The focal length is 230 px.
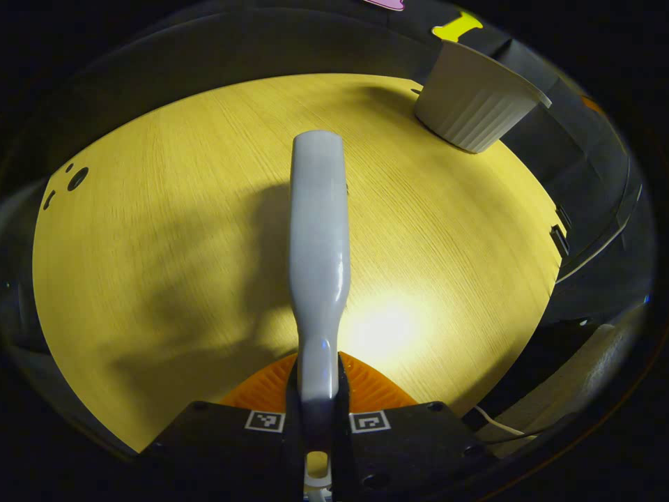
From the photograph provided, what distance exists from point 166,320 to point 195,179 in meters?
0.146

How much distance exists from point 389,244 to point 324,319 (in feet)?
0.353

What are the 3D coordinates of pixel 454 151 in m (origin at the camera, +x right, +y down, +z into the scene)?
(0.178, -0.167, 0.268)

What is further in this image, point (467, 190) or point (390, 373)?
point (467, 190)

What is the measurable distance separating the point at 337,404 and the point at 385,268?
0.124 m

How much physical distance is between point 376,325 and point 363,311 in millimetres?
17

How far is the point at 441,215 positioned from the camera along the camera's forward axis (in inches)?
8.43

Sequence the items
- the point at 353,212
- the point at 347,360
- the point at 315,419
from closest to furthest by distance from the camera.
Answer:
the point at 315,419, the point at 347,360, the point at 353,212

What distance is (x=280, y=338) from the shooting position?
5.91 inches

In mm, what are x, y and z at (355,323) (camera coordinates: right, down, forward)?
(16, 62, 162)

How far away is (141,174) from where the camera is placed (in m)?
0.167

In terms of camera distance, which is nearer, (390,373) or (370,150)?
(390,373)

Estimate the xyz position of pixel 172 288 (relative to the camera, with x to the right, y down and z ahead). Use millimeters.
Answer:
(-129, 33, 144)

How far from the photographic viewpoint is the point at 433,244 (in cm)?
19.9

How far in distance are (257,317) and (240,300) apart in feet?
0.062

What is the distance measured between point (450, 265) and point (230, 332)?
7.92 inches

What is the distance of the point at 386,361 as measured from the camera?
0.157m

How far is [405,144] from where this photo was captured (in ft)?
0.817

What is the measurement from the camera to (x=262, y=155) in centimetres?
19.7

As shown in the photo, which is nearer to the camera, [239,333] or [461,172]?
[239,333]

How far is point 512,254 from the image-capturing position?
22.0 cm

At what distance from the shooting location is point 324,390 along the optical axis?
0.287 ft

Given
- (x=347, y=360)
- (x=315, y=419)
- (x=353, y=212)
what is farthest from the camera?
(x=353, y=212)
